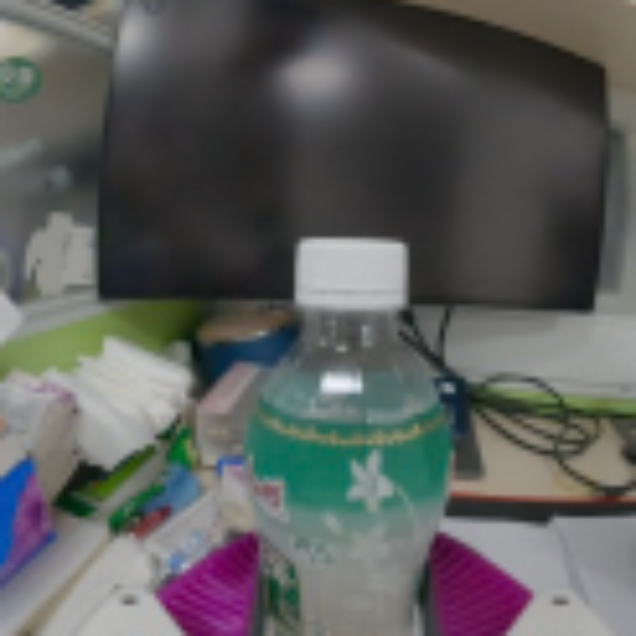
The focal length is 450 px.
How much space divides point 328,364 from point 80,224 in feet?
1.25

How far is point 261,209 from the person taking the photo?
419 mm

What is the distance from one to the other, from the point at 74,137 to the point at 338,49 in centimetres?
26.7

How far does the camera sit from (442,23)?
1.273 feet

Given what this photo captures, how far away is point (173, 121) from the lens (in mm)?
389

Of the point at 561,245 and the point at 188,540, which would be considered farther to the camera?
the point at 561,245

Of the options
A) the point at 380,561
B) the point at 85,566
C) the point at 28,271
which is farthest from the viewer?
the point at 28,271

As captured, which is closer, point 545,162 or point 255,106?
point 255,106

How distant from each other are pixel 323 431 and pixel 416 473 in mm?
24

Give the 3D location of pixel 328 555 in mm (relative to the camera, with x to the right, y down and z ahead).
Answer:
(2, 58, 101)

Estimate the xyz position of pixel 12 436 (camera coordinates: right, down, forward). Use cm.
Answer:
(-17.5, 6.4, 20.8)

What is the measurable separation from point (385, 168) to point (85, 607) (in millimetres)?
436

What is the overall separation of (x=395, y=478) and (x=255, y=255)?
0.35 m

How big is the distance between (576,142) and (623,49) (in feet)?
0.46

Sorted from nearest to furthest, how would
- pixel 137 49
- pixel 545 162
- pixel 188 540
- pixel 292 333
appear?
pixel 188 540
pixel 137 49
pixel 545 162
pixel 292 333

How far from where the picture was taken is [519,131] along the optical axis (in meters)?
0.42

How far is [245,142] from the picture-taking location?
40.3 cm

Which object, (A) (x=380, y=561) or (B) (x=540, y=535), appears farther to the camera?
(B) (x=540, y=535)

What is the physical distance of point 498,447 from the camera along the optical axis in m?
0.46

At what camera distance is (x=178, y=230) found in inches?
16.31

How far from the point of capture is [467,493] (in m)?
0.37

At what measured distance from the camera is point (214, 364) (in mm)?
523

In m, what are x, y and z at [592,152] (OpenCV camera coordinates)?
(0.315, -0.200, 0.431)
